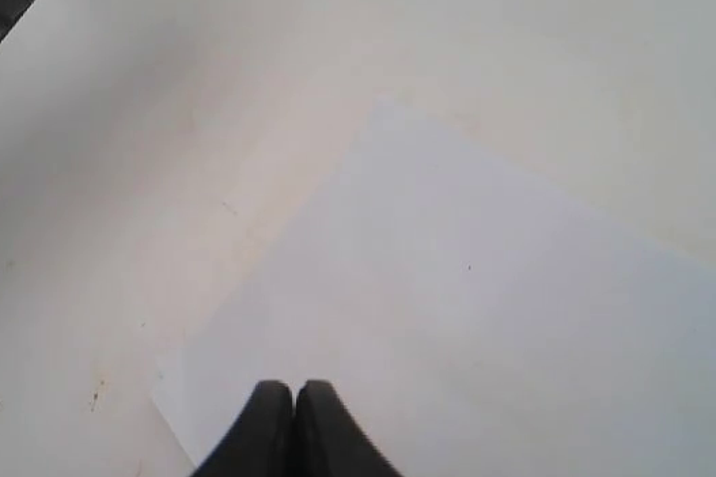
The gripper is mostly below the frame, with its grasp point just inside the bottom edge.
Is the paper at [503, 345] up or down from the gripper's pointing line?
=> down
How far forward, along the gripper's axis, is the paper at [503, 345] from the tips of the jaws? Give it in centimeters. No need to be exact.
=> 18
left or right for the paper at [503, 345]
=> right
